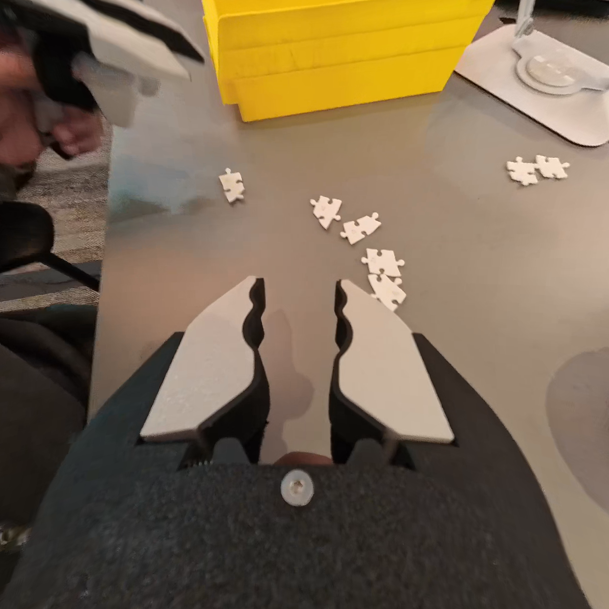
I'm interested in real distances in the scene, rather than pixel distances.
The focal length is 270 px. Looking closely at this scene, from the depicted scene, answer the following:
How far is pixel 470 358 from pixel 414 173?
20.7 centimetres

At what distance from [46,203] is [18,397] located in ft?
4.566

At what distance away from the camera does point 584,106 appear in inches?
13.29

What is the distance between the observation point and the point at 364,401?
0.069m

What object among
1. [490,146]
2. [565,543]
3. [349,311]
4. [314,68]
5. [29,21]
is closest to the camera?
[349,311]

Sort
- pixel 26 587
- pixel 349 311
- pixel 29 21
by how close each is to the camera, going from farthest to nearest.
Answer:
pixel 29 21 > pixel 349 311 > pixel 26 587

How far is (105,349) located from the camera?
0.727ft

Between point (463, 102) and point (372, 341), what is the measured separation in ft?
1.373

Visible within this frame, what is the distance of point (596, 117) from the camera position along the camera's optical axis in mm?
330

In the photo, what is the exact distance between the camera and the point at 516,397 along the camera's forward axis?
0.213m

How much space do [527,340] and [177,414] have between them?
10.88 inches

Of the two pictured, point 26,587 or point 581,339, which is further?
point 581,339

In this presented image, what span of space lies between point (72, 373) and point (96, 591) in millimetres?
269

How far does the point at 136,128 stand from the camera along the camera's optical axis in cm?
32.3

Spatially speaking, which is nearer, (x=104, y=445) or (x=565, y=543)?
(x=104, y=445)

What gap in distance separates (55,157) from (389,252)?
5.614 ft

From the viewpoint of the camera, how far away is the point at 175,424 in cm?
6.3

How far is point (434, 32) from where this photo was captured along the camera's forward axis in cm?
28.1

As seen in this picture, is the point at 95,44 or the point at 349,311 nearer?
the point at 349,311

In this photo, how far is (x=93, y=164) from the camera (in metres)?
1.210

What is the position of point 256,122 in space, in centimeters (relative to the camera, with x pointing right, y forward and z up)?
(-6.0, 32.8, 22.5)

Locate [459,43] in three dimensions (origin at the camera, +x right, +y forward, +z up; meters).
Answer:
(0.173, 0.299, 0.292)

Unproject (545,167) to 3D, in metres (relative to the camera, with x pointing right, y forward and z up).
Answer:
(0.269, 0.301, 0.153)
